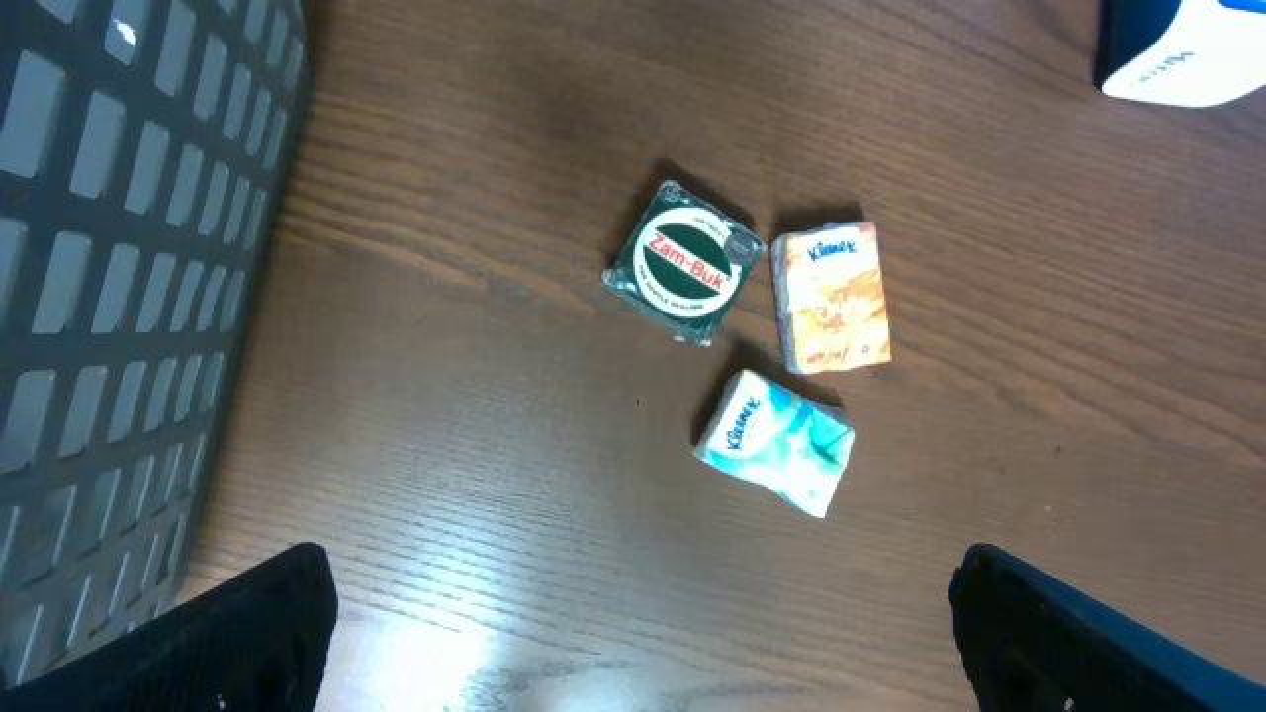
Could you work out the distance between the small teal Kleenex pack at (776, 442) and the grey lattice basket at (151, 86) (centimeters)? A rough figure will do. Answer in JSON.
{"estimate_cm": 28}
Need depth of the grey lattice basket from the camera. (Unit: centimeters) A rough figure will do. Answer in JSON.
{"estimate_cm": 18}
How long is the small teal Kleenex pack in actual size (centimeters)? A rough figure will do. Answer in JSON.
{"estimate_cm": 7}
Planning a pinch grasp on the small teal Kleenex pack: how wide is it (centimeters)? A rough figure will do. Answer in JSON.
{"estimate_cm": 5}
For this image, determine the depth of the small teal Kleenex pack. (Unit: centimeters) A rough figure will do. Answer in JSON.
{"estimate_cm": 32}
